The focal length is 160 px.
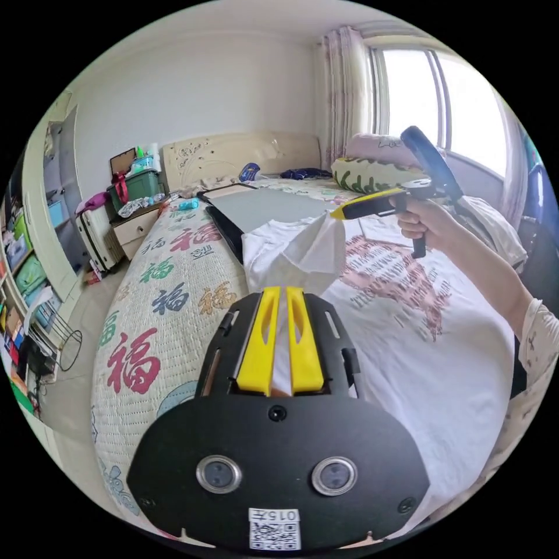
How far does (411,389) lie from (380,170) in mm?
1747

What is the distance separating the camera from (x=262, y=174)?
2.387m

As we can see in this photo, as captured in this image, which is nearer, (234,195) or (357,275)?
(357,275)

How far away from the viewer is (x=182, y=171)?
5.988 ft

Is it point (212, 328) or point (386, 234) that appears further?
point (386, 234)

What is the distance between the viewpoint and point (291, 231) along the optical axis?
589mm

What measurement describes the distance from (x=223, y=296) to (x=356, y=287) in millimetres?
303

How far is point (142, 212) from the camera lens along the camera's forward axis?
54.66 inches

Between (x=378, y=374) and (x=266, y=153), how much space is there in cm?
317.7

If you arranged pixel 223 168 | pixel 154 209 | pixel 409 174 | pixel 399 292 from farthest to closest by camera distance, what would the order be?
pixel 223 168
pixel 154 209
pixel 409 174
pixel 399 292

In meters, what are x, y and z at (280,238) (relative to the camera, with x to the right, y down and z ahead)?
(-0.002, -0.160, 0.553)

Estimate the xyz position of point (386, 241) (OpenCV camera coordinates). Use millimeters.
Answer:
(387, -156, 513)

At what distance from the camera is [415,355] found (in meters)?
0.212

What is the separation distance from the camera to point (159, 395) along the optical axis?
19.2cm

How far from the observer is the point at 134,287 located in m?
0.429

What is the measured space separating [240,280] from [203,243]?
0.339 metres

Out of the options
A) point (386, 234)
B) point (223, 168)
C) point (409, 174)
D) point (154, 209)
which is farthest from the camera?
point (223, 168)

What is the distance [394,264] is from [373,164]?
1.522 m

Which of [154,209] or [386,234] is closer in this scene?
[386,234]

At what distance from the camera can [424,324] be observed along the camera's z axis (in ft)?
0.833

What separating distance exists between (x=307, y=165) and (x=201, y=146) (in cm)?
194.3

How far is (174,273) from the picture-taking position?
0.458m

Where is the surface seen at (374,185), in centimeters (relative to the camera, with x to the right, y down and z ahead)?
(89.5, -94.8, 124.1)
